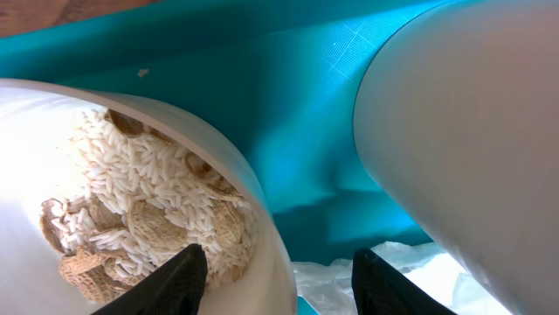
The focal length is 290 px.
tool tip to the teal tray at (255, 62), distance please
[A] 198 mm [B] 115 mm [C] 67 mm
[C] 67 mm
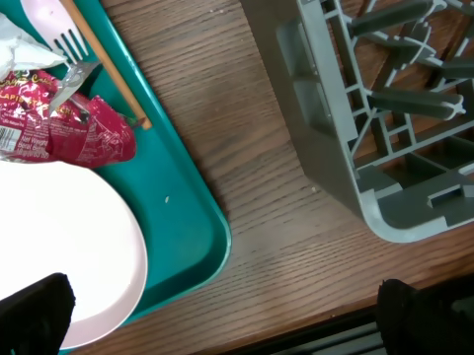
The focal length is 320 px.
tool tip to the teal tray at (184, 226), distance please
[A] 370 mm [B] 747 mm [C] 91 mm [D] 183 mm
[D] 183 mm
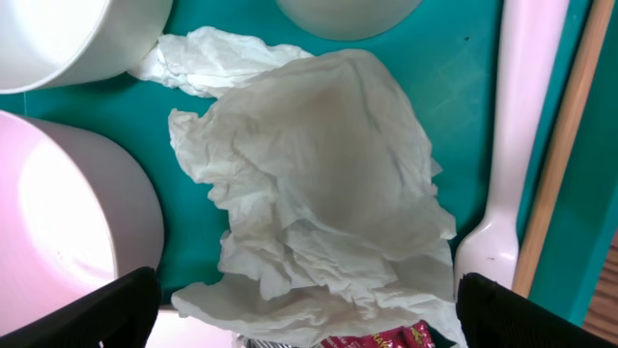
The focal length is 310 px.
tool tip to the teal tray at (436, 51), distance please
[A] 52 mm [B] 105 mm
[B] 105 mm
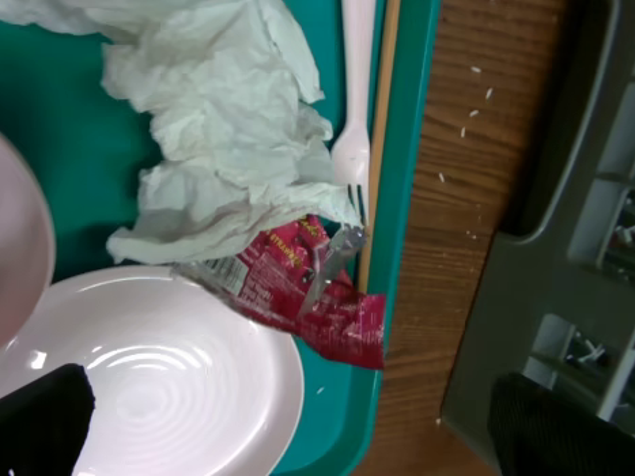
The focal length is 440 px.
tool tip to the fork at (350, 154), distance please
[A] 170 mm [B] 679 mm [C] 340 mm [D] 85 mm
[A] 170 mm
